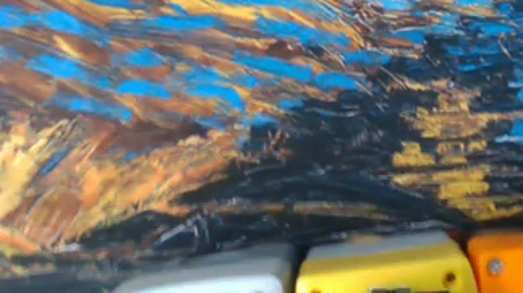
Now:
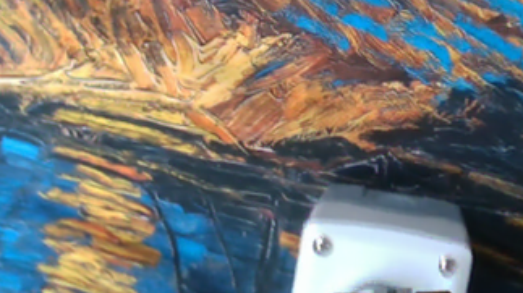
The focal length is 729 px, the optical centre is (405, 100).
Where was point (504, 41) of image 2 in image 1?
[289, 64]
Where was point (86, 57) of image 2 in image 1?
out of view
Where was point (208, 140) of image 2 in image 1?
[9, 255]
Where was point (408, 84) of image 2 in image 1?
[205, 136]
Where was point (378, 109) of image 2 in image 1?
[180, 170]
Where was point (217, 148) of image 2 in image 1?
[21, 261]
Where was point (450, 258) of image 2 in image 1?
out of view
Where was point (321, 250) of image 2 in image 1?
out of view
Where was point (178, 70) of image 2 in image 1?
out of view
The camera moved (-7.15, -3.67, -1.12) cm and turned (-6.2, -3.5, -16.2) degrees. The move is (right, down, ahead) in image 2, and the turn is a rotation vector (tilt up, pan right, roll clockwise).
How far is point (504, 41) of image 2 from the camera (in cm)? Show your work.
In image 1: (289, 64)
Lens distortion: small
Corrected for the turn = (289, 64) rotated by (6.2, 3.5, 16.2) degrees = (358, -39)
Disparity in x = 358 − 504 = -146 px
Pixels from centre = 358 − 405 = -47 px
Depth = (focal length × move right − pixels from centre × move ahead) ÷ disparity = (729 × (-7.15) − (-47) × (-1.12)) ÷ (-146) = (-5212.35 − 52.64) ÷ (-146) = -5264.99 ÷ (-146) = 36.1 cm
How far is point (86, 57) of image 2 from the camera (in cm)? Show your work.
In image 1: out of view, so can't triangulate
Depth ≈ 36.0 cm
